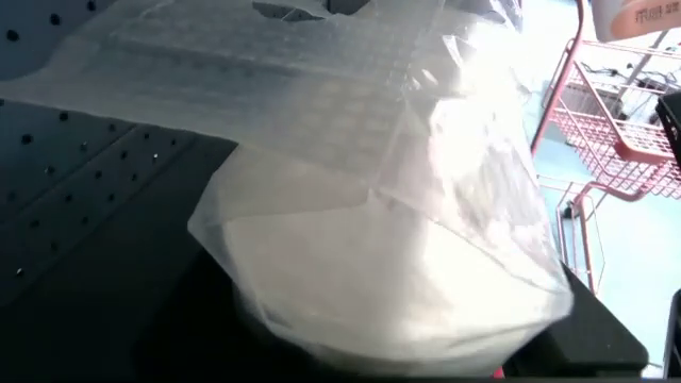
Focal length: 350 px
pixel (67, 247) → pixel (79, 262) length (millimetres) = 15
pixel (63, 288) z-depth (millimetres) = 239
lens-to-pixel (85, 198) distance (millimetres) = 260
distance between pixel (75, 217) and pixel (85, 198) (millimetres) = 15
